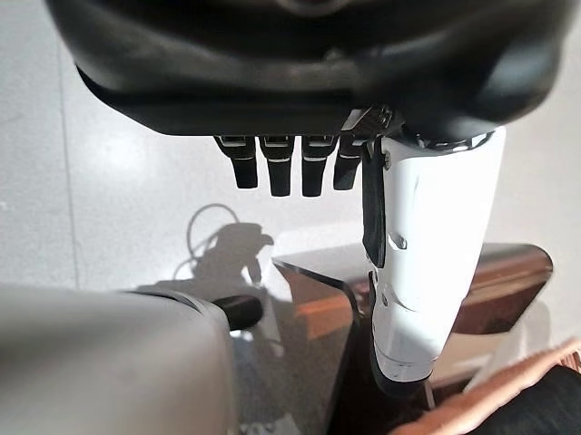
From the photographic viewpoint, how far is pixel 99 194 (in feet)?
1.787

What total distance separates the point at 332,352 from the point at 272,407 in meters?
0.151

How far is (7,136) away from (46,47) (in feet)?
0.644

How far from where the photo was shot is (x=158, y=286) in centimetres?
53.9

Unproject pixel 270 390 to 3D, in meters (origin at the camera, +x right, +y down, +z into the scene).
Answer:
(-0.054, 0.335, 0.559)

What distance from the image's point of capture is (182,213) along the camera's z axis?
0.579 meters

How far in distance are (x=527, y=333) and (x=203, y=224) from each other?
2.819 feet

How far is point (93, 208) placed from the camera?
536mm

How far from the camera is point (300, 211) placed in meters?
0.651

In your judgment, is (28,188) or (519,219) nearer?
(28,188)

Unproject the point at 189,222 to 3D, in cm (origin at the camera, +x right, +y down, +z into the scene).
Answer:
(-21.4, 1.8, 57.9)

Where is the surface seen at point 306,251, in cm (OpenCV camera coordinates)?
(1.7, 8.3, 63.5)

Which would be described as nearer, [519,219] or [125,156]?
[125,156]

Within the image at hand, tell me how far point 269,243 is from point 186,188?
0.657 feet

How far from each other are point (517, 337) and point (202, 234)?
821 mm

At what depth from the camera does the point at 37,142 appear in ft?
1.755

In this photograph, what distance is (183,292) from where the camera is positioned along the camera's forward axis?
21.66 inches

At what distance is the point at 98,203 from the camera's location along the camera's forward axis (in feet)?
1.777

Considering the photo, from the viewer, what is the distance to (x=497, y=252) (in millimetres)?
354

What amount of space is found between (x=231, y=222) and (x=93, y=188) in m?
0.256

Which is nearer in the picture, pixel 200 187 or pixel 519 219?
pixel 200 187
